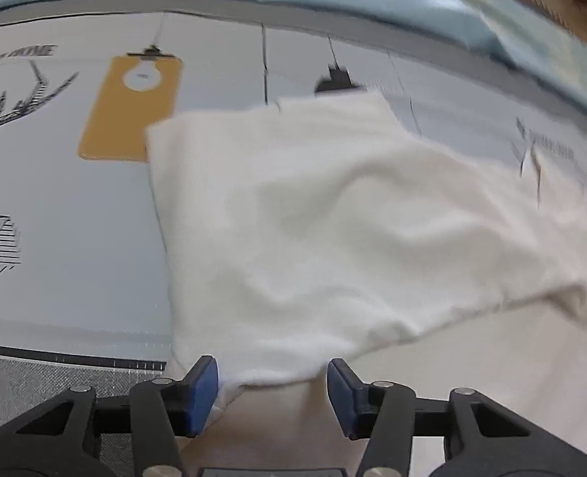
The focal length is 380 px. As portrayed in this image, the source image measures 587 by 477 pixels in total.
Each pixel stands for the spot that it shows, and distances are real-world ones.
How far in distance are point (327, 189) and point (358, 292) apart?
0.062 metres

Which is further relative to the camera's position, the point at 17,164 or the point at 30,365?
the point at 17,164

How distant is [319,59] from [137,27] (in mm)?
175

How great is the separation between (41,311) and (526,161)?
0.451 metres

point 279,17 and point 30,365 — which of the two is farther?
point 279,17

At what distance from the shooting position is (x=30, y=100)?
0.227 metres

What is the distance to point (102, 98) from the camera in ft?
0.795

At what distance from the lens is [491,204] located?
9.92 inches

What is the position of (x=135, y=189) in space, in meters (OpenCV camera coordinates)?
(-0.096, -0.032, 0.216)

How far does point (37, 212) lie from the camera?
19.1cm

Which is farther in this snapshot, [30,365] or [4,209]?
[4,209]

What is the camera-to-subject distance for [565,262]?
27.2 cm

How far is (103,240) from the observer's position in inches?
7.68

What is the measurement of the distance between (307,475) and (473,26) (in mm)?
571

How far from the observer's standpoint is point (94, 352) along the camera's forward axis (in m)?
0.166

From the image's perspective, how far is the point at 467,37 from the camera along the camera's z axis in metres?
0.438

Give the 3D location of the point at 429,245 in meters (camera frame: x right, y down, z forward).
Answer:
(0.084, 0.003, 0.223)

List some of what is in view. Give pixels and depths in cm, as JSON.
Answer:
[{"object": "white garment", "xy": [336, 242], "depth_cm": 21.3}, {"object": "printed sheet", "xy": [33, 221], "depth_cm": 18.8}]
